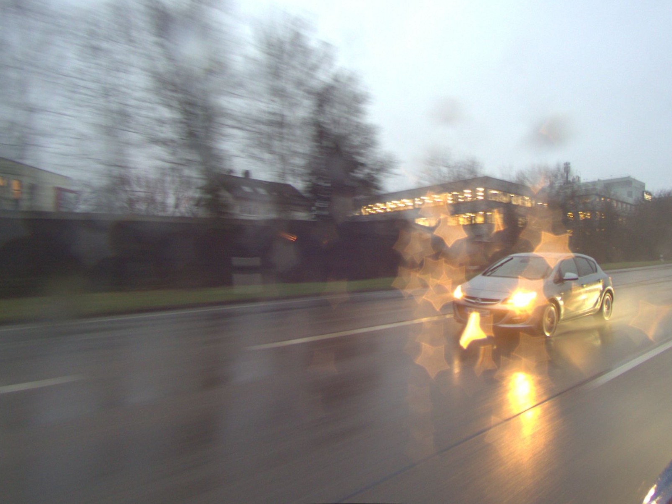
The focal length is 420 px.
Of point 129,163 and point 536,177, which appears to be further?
point 536,177

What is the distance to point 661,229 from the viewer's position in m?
58.0

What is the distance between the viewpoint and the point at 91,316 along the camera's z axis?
920 cm

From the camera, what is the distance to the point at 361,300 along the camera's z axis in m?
11.9

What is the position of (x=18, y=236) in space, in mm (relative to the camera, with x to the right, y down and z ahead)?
(-11141, -538, 15237)

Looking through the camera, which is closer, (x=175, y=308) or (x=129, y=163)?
(x=175, y=308)

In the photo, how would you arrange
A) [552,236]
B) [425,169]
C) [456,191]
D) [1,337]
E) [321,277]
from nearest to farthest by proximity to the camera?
[1,337]
[321,277]
[425,169]
[456,191]
[552,236]

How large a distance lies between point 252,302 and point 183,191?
30.6ft

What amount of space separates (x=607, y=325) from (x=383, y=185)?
15.8 m

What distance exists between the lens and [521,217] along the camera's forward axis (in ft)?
134

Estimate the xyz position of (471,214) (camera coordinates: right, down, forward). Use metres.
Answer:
(11.88, -3.15, 35.93)

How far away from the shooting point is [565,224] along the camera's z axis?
40.6 m

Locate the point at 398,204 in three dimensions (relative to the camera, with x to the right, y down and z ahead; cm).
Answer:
(384, -281, 2530)

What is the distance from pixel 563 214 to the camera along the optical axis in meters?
39.9

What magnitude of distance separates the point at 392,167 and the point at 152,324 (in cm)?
1768

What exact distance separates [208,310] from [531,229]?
4046cm

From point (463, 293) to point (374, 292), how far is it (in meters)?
6.34

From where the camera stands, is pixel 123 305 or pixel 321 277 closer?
pixel 123 305

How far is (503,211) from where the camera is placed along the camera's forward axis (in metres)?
37.7

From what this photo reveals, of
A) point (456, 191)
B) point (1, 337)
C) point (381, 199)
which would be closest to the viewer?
point (1, 337)

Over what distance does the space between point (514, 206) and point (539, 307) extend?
125 feet

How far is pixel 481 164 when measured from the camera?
31.6 m

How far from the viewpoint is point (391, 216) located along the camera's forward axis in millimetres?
24430
